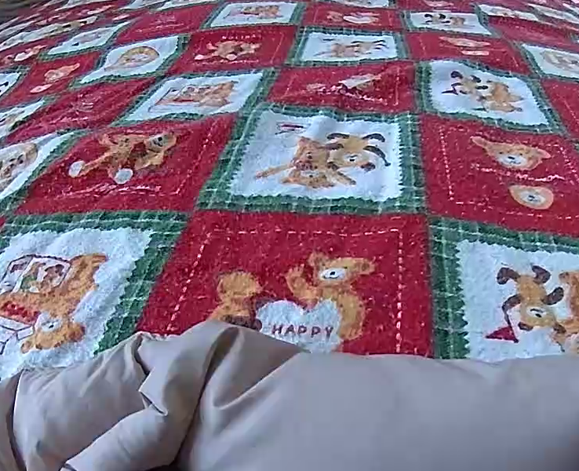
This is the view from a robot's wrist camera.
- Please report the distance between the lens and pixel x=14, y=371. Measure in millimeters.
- 131 mm
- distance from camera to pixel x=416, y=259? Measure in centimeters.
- 16.5 cm
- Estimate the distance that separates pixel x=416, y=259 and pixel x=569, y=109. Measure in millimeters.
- 205 mm
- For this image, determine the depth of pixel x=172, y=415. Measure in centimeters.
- 9.3 cm
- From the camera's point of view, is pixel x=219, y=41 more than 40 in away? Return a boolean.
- false
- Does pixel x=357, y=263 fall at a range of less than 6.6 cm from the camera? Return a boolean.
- false
